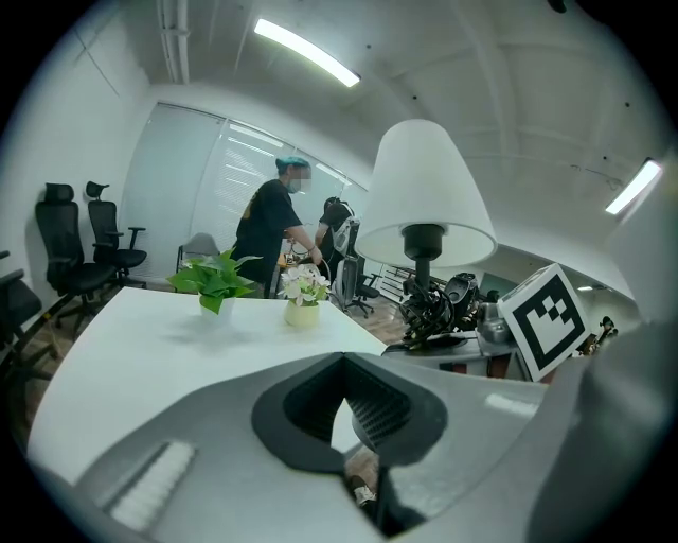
The point at x=292, y=130 farther than the point at x=230, y=266 by in meters? That's about 1.40m.
How far are the point at x=292, y=130 and the point at x=199, y=317 from each other in meters? It comes to 2.60m.
How far do you reckon the point at x=235, y=293 is from the point at x=197, y=229 in meters? My estimate is 2.00m.
From where this photo was taken, how far away is the point at x=274, y=290 in meters? The camera is 2.20m from the point at x=274, y=290.
